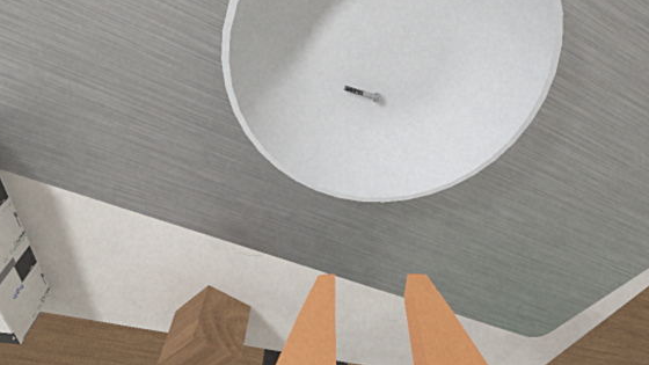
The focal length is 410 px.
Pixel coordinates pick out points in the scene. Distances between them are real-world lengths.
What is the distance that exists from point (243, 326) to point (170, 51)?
21.8 cm

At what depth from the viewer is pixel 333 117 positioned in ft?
0.734

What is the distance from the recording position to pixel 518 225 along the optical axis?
28.0 centimetres

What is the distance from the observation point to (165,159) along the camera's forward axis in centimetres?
25.1

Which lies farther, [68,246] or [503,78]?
[68,246]

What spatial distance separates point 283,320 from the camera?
36.0 cm

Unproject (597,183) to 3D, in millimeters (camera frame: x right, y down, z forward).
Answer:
(171, 1, 255)

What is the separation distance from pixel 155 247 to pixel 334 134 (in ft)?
0.547

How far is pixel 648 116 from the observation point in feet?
0.738

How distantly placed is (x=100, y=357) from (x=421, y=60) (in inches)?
75.37

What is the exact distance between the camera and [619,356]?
1605 millimetres

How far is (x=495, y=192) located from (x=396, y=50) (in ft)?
0.391

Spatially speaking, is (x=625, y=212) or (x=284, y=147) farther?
(x=625, y=212)

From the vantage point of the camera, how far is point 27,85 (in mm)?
223

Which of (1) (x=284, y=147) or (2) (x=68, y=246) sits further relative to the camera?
(2) (x=68, y=246)

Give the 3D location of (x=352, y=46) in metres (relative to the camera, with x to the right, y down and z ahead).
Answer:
(0.014, -0.066, 0.201)

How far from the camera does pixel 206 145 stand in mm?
244
